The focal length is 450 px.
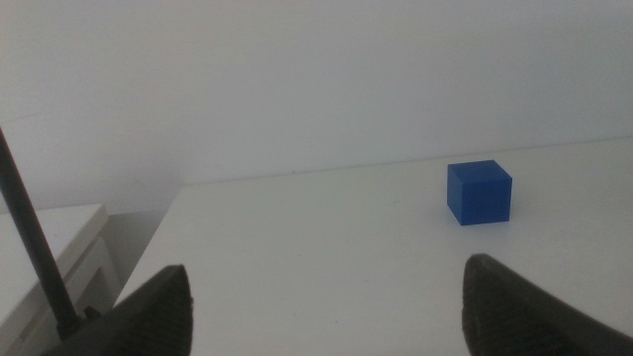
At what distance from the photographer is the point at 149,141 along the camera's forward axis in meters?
0.623

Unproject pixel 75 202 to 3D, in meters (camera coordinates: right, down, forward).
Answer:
(-0.350, 0.035, 0.657)

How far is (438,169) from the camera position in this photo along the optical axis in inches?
24.27

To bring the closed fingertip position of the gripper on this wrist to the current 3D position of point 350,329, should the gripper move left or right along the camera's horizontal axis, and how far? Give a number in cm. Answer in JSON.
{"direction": "right", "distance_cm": 2.4}

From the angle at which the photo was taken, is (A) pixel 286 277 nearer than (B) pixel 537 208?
Yes

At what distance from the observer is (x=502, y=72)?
599mm

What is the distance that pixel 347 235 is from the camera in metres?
0.488

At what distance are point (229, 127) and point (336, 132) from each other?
0.148 m

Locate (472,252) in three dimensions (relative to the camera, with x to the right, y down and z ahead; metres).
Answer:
(0.152, 0.072, 0.437)

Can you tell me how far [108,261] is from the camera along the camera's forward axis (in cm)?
62.2

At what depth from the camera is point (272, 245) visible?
488 millimetres

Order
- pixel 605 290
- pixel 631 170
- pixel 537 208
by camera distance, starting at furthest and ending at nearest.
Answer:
pixel 631 170
pixel 537 208
pixel 605 290

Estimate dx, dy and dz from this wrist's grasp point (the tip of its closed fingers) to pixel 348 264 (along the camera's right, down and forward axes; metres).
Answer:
(0.028, 0.054, 0.322)

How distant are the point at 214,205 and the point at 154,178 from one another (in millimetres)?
113

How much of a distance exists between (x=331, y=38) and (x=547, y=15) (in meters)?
0.275

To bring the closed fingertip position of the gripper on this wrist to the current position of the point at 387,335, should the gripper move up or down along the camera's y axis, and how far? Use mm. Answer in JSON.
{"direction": "down", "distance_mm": 92}

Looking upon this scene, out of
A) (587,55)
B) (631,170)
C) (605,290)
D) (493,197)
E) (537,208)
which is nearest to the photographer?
(605,290)

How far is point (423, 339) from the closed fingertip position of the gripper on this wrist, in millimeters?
254

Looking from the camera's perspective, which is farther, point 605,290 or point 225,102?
point 225,102

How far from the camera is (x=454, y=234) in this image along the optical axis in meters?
0.468

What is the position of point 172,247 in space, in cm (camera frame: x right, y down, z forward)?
(-16.2, 7.9, 50.8)

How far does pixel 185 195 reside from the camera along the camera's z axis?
0.636m

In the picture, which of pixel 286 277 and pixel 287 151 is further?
pixel 287 151

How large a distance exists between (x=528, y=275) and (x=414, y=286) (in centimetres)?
10.0

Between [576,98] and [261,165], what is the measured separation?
1.460 ft

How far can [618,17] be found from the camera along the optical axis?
1.886ft
